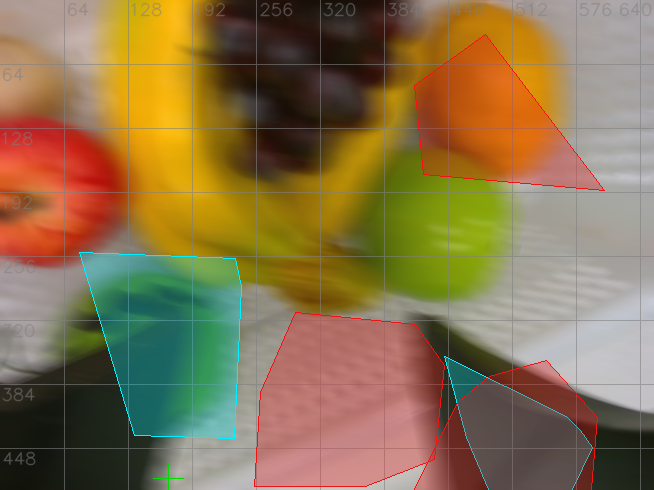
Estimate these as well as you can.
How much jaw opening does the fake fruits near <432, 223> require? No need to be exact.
7 centimeters
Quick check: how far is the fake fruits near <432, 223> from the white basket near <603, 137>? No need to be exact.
11 centimeters
